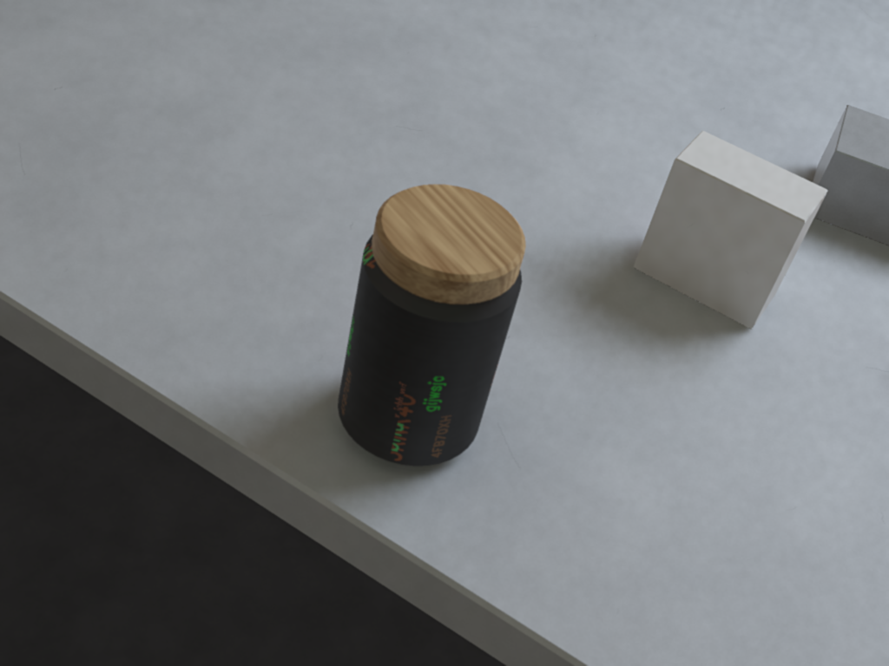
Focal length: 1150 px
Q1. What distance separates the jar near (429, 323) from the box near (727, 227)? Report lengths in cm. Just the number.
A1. 21.8

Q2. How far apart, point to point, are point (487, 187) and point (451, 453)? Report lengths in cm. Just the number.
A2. 21.6

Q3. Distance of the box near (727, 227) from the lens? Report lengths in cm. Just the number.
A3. 58.8

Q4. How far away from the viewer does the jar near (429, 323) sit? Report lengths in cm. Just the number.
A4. 43.8

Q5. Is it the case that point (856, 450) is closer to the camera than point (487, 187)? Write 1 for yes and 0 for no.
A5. 1

